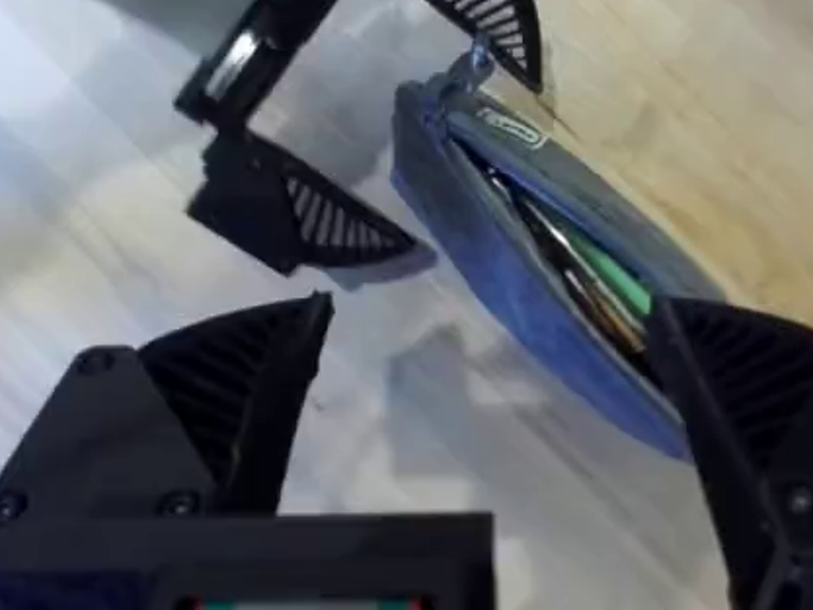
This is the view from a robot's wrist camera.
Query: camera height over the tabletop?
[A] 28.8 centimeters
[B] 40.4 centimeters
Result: B
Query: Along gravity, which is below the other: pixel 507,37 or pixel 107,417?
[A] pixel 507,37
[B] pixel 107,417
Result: A
